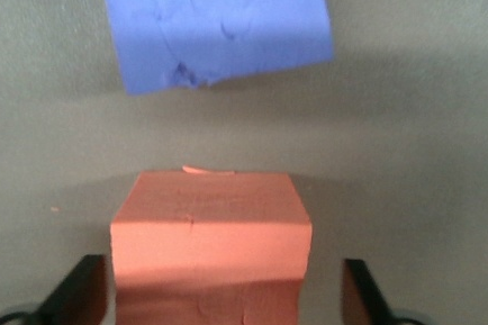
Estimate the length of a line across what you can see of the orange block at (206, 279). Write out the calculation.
Real size ~ 5.7 cm
Opposite edges: (116, 279), (303, 279)
Size in the image = 303 - 116 = 187 px
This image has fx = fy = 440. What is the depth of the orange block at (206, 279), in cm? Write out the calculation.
Depth = focal length * real size / size in the image = 440 * 5.7 / 187 = 13.4 cm
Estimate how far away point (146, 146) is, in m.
0.185
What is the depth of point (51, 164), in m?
0.183
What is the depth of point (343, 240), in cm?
19.9
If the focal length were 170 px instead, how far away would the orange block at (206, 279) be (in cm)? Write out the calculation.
Depth = focal length * real size / size in the image = 170 * 5.7 / 187 = 5.2 cm
